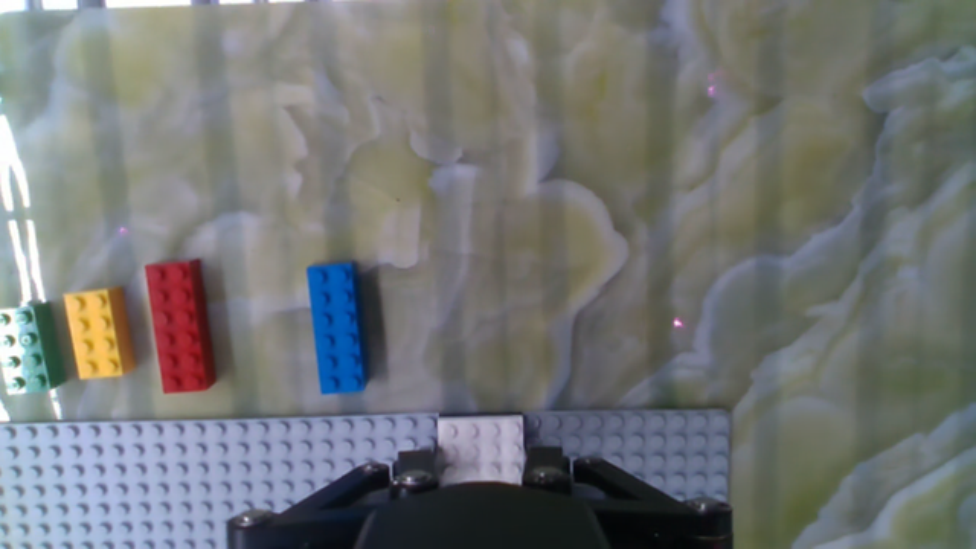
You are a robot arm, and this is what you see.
(1) width of the blue block at pixel (333, 284) (cm)? Answer in a sentence.
Solution: In reality, the blue block at pixel (333, 284) is 1.7 cm wide.
(2) What distance is the big grey studded baseplate at pixel (665, 447) from the camera at (cm)? Answer in a sentence.
Solution: The big grey studded baseplate at pixel (665, 447) sits 26.7 cm from the camera.
(3) Measure the red block at pixel (177, 299) for me, longest side. Use cm. Answer in a sentence.
Solution: The actual length of the red block at pixel (177, 299) is close to 4.7 cm.
(4) What is the longest dimension of the blue block at pixel (333, 284) (cm)? Answer in a sentence.
Solution: In the real world, the longest dimension of the blue block at pixel (333, 284) is about 4.7 cm.
(5) Not the pixel distance, the real one: how far is the blue block at pixel (333, 284) from the red block at pixel (177, 299) (cm)? Answer in a sentence.
Solution: A straight line from the blue block at pixel (333, 284) to the red block at pixel (177, 299) would be 5.5 cm long.
